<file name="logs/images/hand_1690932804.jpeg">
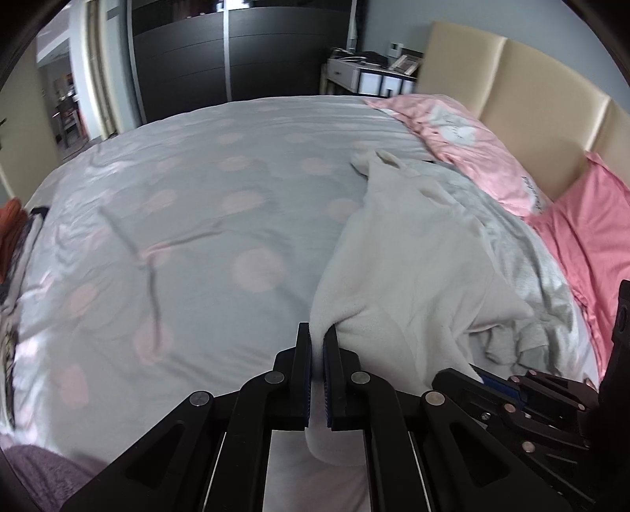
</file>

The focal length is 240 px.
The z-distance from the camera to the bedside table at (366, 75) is 886 mm.
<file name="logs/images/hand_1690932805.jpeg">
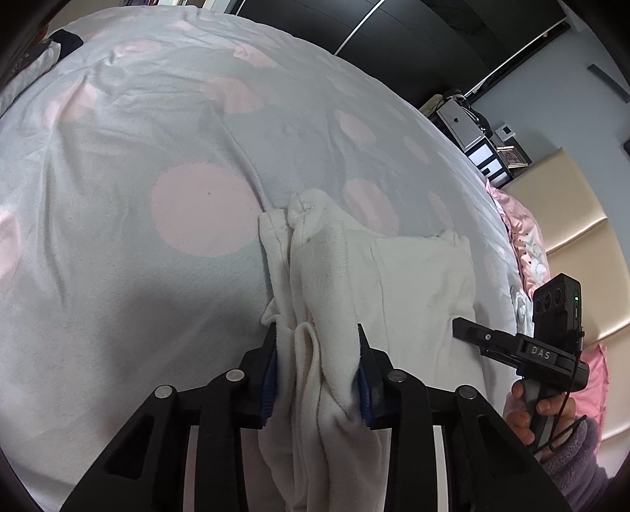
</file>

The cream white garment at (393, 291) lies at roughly 173 mm from the camera.
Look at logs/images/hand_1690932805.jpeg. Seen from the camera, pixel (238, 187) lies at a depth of 150 mm.
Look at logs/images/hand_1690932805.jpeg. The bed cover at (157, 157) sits 124 mm from the camera.
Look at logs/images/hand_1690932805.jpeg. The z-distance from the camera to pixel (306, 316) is 113 mm.
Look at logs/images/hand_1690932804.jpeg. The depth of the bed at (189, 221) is 335 mm.
